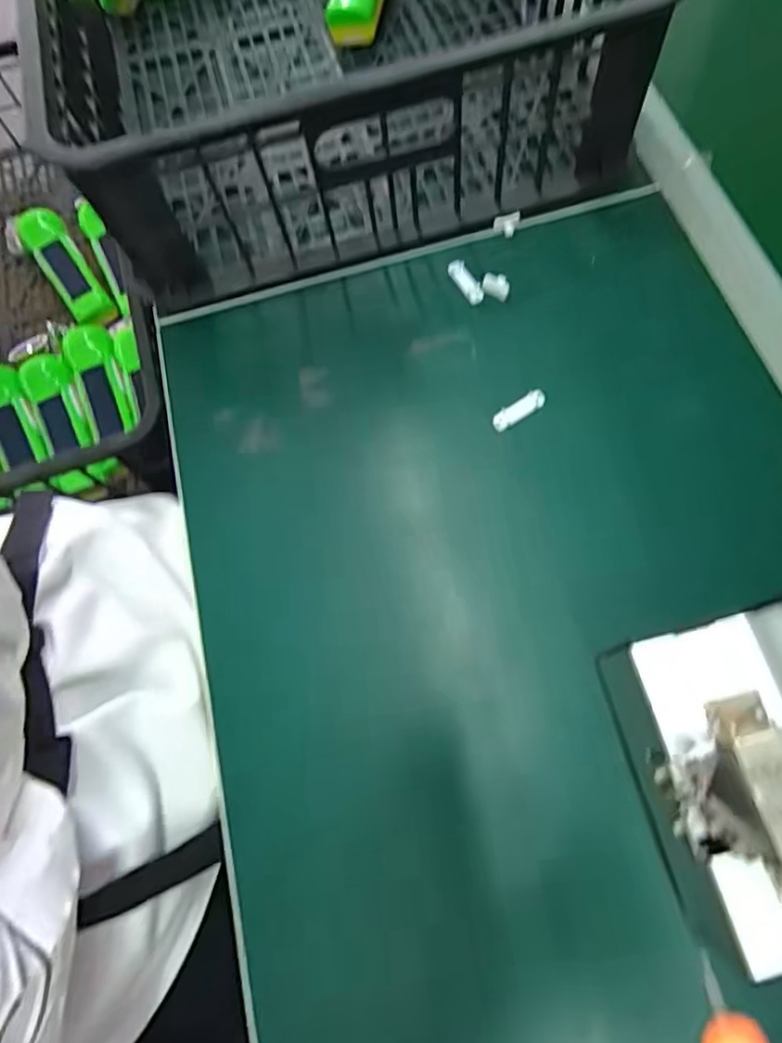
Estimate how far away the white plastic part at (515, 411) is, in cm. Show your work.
Opposite edges: (493, 427), (545, 394)
Real size ≈ 4.1 cm
Apparent size = sqrt((545 - 493)^2 + (427 - 394)^2) = 62 px
Focal length ≈ 620 px
Distance = focal length * real size / apparent size = 620 * 4.1 / 62 = 41.0 cm
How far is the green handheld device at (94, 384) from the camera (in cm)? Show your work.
Opposite edges: (82, 327), (105, 441)
Real size ≈ 12.3 cm
Apparent size = sqrt((105 - 82)^2 + (441 - 327)^2) = 116 px
Distance = focal length * real size / apparent size = 620 * 12.3 / 116 = 65.7 cm
